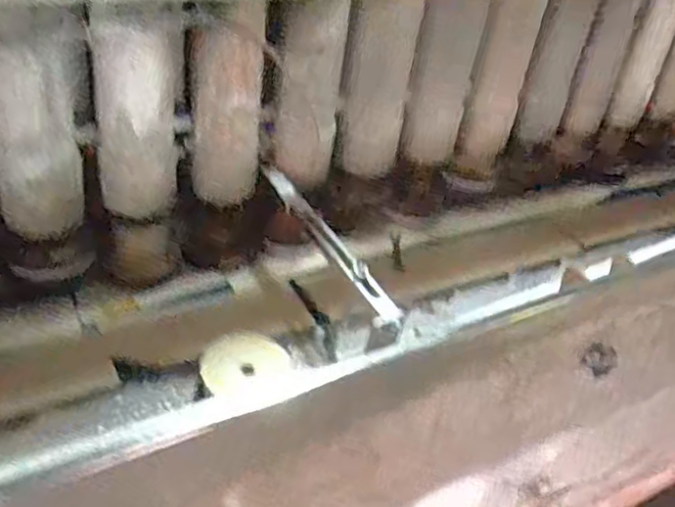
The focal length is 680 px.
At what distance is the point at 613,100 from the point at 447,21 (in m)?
0.51

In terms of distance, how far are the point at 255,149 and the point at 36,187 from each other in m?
0.31

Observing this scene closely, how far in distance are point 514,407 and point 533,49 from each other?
65.3 centimetres

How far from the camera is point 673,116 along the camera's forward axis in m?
1.52

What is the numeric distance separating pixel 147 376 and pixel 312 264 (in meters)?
0.33

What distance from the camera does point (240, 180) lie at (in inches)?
40.80

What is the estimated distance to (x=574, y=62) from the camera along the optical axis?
1278mm

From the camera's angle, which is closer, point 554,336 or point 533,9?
point 554,336

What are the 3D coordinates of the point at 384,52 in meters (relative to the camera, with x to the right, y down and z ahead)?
(0.073, -0.316, 1.067)

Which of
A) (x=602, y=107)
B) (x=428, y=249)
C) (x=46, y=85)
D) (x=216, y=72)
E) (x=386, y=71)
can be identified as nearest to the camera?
(x=46, y=85)

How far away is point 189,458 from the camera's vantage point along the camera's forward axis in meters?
0.60

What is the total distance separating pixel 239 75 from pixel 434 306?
47.3cm

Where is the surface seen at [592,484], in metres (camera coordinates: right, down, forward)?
(0.438, 0.396, 1.164)

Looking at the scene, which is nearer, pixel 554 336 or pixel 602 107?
pixel 554 336

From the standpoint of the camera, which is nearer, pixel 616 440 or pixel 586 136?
pixel 616 440

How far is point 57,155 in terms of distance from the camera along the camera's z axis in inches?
33.90

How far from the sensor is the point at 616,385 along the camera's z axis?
1.00 meters

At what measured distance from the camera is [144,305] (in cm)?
101.9

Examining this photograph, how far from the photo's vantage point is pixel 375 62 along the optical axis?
1071mm

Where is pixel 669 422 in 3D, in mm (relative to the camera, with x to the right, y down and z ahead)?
(589, 300, 1203)

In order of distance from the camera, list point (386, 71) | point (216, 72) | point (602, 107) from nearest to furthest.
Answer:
point (216, 72) → point (386, 71) → point (602, 107)

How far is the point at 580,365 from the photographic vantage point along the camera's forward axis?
35.63 inches

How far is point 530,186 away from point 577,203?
124 millimetres
